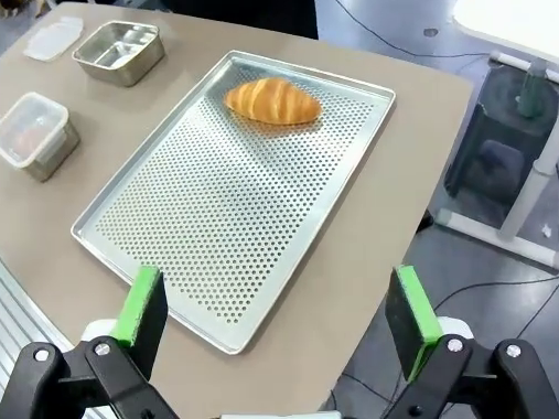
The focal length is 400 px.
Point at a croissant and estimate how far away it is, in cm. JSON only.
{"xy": [272, 101], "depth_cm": 53.6}
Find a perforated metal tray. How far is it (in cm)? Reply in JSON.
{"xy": [224, 197], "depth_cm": 50.6}
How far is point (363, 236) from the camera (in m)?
0.44
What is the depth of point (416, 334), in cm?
10.4
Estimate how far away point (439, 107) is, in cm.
52.8
